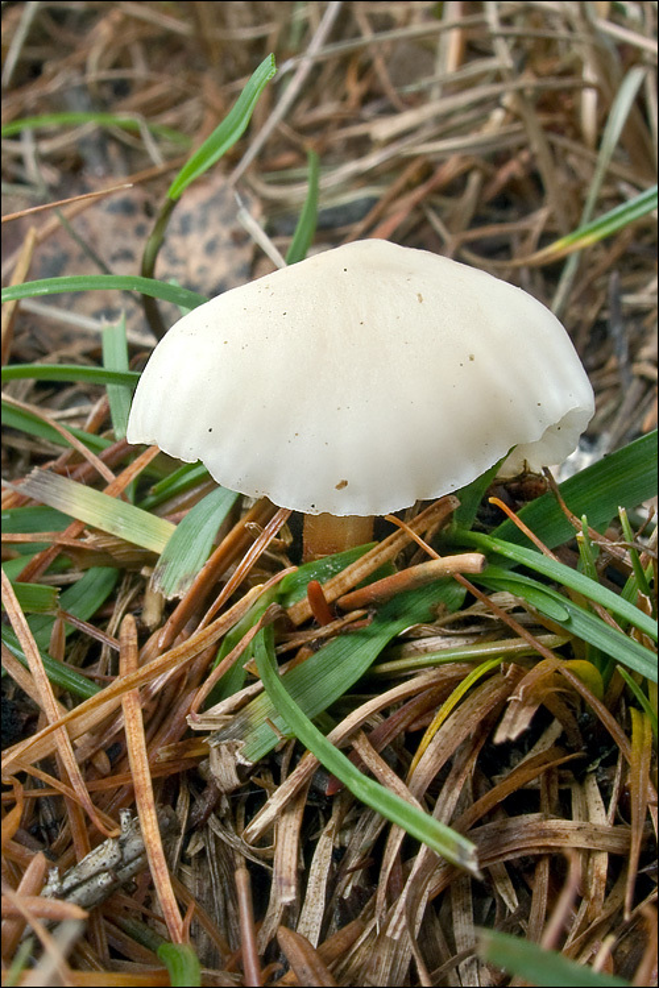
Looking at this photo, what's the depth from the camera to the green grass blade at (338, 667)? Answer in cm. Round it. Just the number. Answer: 10
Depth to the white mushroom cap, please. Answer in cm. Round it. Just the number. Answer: 9
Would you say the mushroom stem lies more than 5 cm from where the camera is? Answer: yes
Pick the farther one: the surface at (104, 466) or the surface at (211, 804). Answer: surface at (104, 466)
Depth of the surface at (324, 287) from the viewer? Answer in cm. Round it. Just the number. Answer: 10
